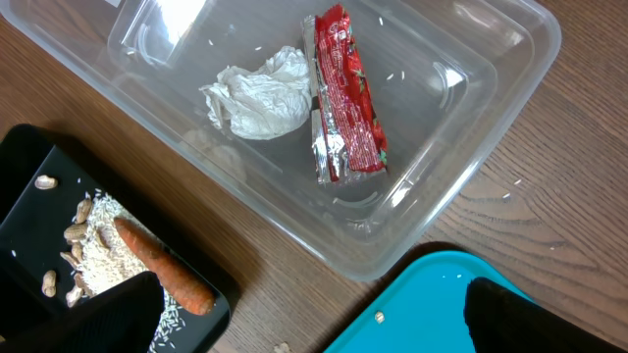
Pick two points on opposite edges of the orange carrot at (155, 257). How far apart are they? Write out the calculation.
Actual size ≈ 13.0 cm
Opposite edges: (116, 218), (209, 311)
Size in the image = √((209 - 116)² + (311 - 218)²) = 132 px
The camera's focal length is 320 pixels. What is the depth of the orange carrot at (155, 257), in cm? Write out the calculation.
Depth = focal length × actual size / size in the image = 320 × 13.0 / 132 = 31.5 cm
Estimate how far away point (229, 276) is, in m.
0.32
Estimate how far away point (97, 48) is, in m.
0.32
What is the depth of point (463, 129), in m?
0.28
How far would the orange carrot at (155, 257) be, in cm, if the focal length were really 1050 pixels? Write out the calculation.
Depth = focal length × actual size / size in the image = 1050 × 13.0 / 132 = 103.4 cm
